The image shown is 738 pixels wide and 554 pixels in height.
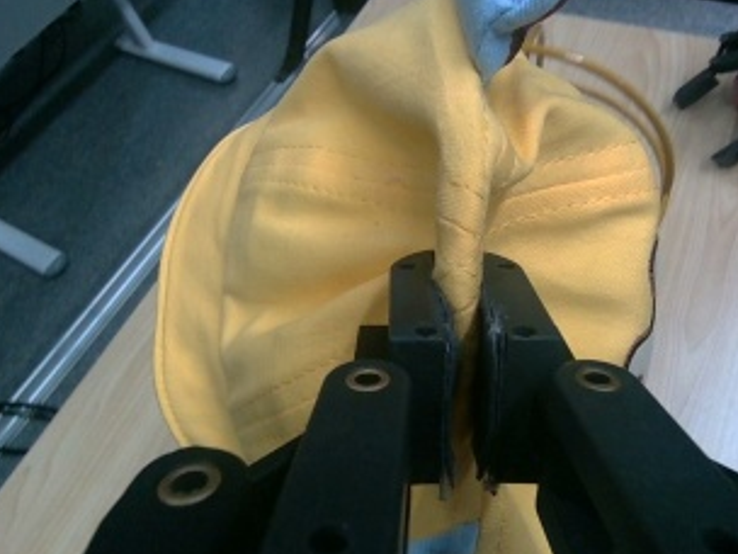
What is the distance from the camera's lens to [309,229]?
0.492 feet

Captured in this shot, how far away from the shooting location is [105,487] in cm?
44.3

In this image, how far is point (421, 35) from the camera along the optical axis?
0.380ft

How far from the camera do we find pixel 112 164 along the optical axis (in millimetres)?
1546

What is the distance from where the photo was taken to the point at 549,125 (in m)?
0.15

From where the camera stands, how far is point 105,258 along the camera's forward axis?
4.513ft

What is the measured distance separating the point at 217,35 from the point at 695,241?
1.71 m

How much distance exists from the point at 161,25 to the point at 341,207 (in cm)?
201.7

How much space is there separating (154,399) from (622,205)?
43.7 centimetres

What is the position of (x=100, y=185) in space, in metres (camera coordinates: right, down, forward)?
(-0.742, -0.252, 1.511)

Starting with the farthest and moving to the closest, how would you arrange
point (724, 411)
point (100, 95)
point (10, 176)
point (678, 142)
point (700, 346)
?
point (100, 95)
point (10, 176)
point (678, 142)
point (700, 346)
point (724, 411)

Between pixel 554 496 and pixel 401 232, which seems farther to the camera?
pixel 401 232

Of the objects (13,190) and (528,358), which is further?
(13,190)

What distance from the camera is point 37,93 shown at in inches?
70.22

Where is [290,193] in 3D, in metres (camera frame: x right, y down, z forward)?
(-0.022, -0.024, 0.153)

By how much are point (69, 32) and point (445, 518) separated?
231.2 centimetres

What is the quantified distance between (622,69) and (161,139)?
133.7 centimetres

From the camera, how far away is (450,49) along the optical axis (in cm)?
10.6

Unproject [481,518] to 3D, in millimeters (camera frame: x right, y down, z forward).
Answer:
(21, 45, 96)

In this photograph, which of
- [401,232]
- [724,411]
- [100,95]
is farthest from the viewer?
[100,95]

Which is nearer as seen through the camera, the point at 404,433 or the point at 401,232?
the point at 404,433

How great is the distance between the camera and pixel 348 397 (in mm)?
70

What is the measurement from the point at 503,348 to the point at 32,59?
228.3 cm
